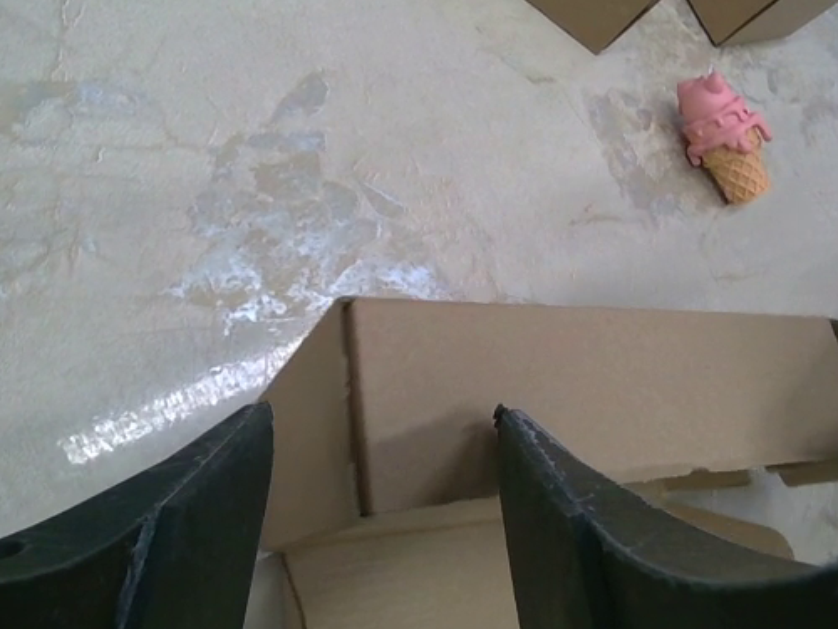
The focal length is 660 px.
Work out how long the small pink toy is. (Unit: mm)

Around 73 mm

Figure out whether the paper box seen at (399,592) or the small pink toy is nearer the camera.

The paper box

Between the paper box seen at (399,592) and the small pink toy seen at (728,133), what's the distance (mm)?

Around 282 mm

